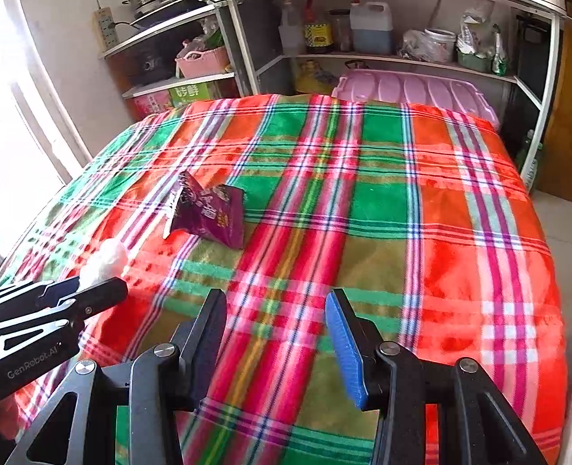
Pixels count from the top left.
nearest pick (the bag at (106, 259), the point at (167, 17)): bag at (106, 259)
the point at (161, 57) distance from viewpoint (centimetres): 95.0
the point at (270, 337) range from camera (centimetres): 14.7
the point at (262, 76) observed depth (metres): 0.905
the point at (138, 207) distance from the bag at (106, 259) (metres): 0.098
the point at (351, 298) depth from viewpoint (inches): 6.0
